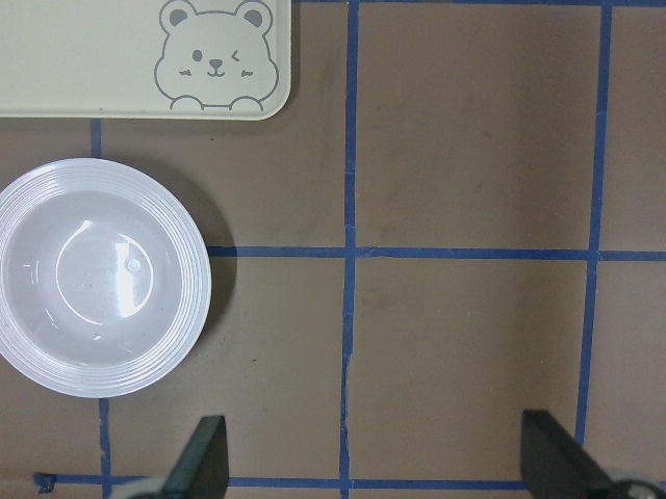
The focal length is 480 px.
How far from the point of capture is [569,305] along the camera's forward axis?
47.4 centimetres

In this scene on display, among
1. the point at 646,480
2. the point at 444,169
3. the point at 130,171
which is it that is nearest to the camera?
the point at 130,171

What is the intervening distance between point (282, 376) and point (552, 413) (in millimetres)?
275

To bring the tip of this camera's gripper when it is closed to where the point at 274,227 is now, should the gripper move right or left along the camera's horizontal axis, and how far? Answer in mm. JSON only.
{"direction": "left", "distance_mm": 74}

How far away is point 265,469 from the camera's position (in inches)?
19.28

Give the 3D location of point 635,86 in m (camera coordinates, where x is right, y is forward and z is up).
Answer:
(0.280, 0.453, 0.151)

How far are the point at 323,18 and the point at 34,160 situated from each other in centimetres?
30.6

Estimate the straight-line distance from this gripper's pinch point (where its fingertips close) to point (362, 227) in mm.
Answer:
317

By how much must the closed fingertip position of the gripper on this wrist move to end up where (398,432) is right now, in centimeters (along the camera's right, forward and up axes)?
(4.9, 32.7, -12.9)

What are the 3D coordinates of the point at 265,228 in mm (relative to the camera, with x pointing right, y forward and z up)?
(-71, 466, 18)

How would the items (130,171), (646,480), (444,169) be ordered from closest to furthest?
(130,171), (444,169), (646,480)

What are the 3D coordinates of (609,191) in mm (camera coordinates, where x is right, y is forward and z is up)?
(261, 463, 53)

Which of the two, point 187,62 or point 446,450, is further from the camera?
point 446,450

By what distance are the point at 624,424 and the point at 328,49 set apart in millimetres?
475

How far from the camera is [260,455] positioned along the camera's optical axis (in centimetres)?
48.8

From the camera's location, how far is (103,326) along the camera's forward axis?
0.469 metres

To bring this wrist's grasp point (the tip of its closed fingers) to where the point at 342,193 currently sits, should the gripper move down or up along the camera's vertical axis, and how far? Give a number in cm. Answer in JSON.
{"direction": "up", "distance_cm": 11.1}

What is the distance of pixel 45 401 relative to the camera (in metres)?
0.482

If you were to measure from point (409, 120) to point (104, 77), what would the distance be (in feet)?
0.947

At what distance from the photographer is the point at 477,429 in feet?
1.597

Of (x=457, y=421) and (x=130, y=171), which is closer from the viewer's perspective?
(x=130, y=171)

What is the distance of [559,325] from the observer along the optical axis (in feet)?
1.563

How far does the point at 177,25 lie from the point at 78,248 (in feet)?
0.758

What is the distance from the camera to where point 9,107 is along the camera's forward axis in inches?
17.73

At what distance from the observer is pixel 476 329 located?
1.563ft

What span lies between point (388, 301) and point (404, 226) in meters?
0.076

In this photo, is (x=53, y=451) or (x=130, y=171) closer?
(x=130, y=171)
